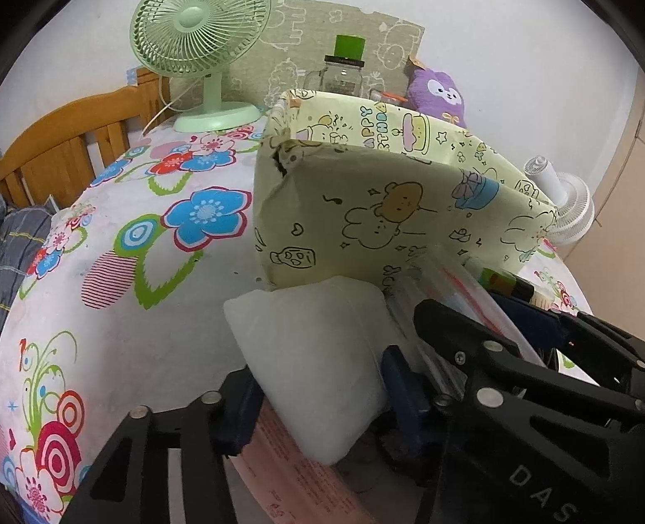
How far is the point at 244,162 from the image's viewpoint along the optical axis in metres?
0.283

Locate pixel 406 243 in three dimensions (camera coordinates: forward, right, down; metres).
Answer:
(0.129, 0.044, -0.010)

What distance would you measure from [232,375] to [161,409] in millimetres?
63

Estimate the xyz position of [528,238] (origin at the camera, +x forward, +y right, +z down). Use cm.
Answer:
(13.3, 14.0, -1.9)

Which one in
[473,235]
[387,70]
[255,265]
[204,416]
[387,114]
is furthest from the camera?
[387,70]

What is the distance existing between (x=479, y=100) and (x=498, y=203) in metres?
0.651

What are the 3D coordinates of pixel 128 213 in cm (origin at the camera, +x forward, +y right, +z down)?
(19.9, -19.3, -5.3)

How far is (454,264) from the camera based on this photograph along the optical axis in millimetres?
118

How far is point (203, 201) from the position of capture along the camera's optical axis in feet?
0.726

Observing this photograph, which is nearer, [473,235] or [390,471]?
[390,471]

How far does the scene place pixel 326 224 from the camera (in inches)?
4.51

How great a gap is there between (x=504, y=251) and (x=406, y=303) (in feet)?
0.278

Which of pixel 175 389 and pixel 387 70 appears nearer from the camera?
pixel 175 389

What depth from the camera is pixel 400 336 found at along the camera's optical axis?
0.382ft

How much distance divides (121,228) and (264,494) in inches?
9.35

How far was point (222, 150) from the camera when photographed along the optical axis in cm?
30.6

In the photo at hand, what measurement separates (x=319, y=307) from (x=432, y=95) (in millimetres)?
535

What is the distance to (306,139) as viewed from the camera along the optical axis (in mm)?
219

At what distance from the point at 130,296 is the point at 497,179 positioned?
303 mm

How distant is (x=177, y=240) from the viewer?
182 mm

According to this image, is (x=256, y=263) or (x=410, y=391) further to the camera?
(x=256, y=263)

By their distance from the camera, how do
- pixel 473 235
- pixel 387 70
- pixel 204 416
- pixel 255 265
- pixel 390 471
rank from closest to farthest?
pixel 204 416 → pixel 390 471 → pixel 473 235 → pixel 255 265 → pixel 387 70

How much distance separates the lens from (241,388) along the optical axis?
7.8 cm
